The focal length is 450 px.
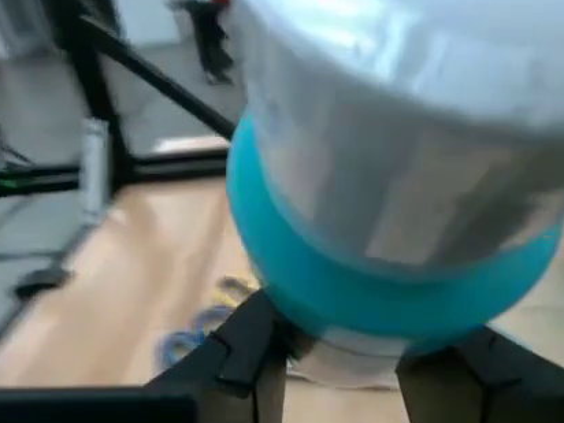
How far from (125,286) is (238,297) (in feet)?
0.431

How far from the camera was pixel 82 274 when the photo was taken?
498 mm

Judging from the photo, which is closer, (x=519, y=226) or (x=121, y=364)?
(x=519, y=226)

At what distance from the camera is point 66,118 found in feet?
12.110

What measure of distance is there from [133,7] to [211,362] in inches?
207.25

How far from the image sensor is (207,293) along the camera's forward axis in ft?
1.440

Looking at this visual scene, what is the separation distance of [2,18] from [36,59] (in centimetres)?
67.3

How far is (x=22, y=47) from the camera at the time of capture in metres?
5.105

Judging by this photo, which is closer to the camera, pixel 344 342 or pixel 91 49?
pixel 344 342

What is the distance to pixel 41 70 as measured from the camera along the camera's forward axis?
501.6 cm

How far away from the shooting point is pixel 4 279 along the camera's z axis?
210.5cm

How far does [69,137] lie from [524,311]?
3498mm

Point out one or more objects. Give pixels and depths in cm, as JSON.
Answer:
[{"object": "bottle", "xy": [429, 178], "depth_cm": 4.0}]

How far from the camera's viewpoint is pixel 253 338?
0.073 m

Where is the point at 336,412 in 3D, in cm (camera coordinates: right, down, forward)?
(3.8, 14.1, 30.5)

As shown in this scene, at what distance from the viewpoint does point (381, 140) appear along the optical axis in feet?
0.127

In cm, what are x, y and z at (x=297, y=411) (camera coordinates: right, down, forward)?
(1.1, 14.2, 31.0)
